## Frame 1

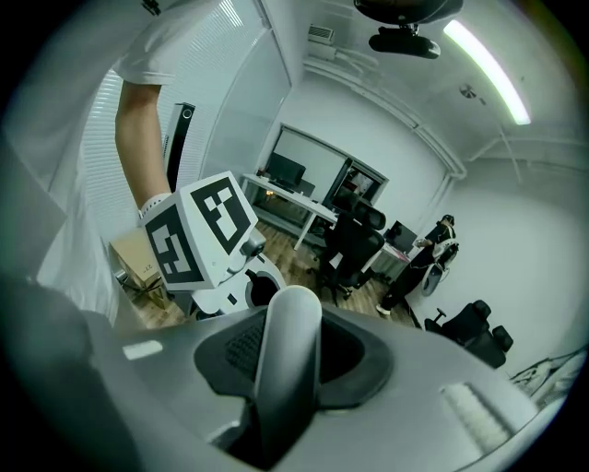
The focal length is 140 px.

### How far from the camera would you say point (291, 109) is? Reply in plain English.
Its depth is about 1.99 meters.

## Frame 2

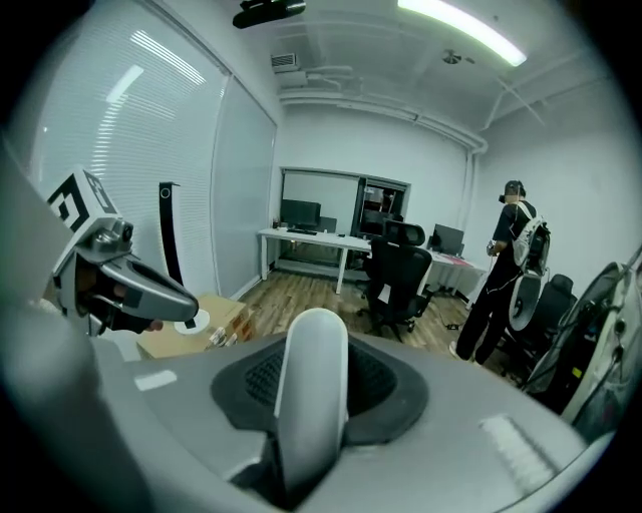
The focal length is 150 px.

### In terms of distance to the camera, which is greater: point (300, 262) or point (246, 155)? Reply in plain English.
Probably point (300, 262).

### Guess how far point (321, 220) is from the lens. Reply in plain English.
Point (321, 220) sits about 2.42 meters away.

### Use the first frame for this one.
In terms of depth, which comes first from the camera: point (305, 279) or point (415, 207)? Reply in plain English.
Point (305, 279), by the look of it.

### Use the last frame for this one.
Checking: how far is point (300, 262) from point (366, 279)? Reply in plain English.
Close to 1.37 meters.

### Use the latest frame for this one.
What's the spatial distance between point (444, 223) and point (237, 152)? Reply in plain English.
The distance is about 3.26 meters.

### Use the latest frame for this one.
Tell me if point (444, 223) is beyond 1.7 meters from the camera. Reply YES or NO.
YES

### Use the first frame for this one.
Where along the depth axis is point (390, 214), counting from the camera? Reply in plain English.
It's about 2.42 meters away.

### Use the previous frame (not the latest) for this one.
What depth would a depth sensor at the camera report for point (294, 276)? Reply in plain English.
1.73 meters, roughly.

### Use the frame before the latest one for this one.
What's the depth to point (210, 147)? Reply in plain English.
Somewhere near 1.10 meters.

